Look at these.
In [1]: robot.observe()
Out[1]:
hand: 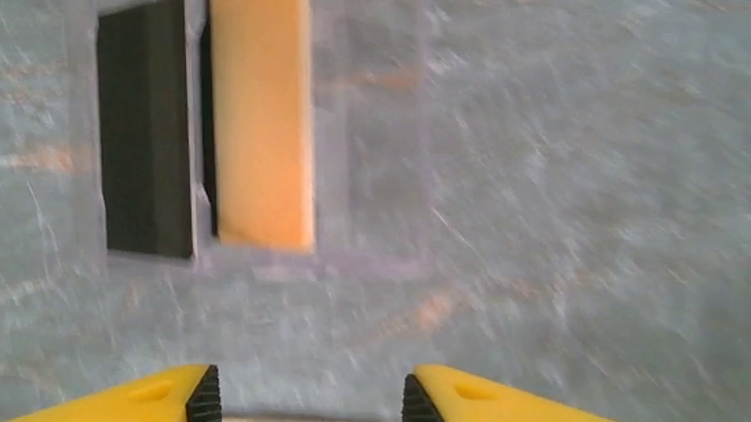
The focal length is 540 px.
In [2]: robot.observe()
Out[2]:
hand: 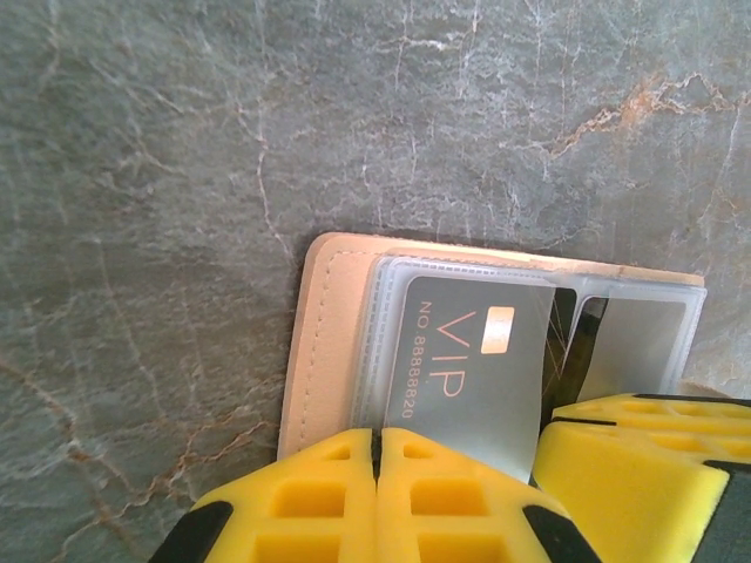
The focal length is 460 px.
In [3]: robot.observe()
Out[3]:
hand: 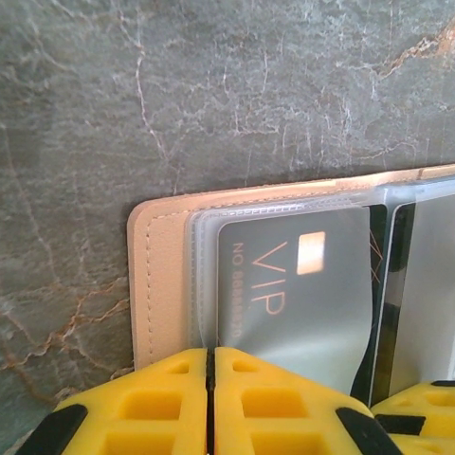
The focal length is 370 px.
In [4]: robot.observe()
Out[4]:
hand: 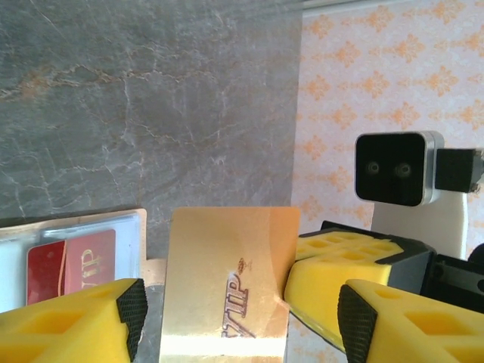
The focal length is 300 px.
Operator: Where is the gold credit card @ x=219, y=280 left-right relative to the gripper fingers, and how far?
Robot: To be in line with the gold credit card @ x=219, y=280, the fingertips should slide 0.008m to the left.
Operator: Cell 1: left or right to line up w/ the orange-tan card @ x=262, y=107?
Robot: Relative to the gripper, the orange-tan card @ x=262, y=107 is on the left.
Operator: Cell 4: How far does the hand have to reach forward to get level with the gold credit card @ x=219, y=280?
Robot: For the fingertips to be even with the gold credit card @ x=219, y=280, the arm must advance 0.010m.
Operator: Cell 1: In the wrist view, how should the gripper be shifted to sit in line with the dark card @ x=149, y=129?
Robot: To line the gripper up with the dark card @ x=149, y=129, it should move 0.053m to the left and 0.013m up.
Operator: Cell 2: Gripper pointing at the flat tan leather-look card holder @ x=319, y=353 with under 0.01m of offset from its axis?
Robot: No
